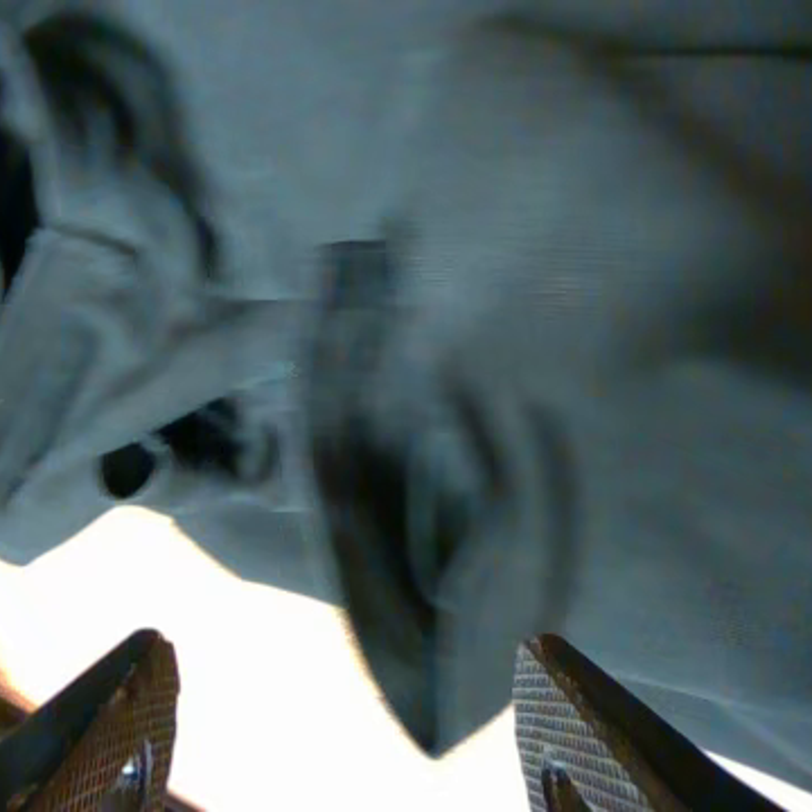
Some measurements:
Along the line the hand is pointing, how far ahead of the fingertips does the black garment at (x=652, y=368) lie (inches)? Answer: 1.6 inches
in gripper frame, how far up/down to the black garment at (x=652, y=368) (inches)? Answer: 1.0 inches up
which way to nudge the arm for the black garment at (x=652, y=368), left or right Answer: right
